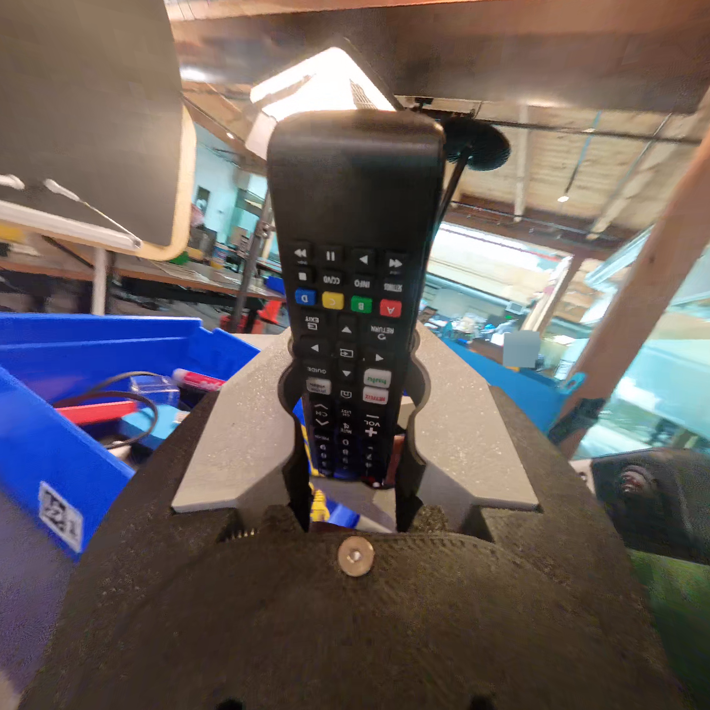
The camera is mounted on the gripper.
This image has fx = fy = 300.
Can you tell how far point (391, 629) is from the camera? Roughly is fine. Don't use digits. four centimetres
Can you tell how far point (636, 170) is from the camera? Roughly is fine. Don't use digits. three hundred nineteen centimetres
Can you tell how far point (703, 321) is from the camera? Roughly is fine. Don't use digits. three hundred fifty-one centimetres
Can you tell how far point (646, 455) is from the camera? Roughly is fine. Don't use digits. fourteen centimetres
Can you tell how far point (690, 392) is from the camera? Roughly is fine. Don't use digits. three hundred eight centimetres
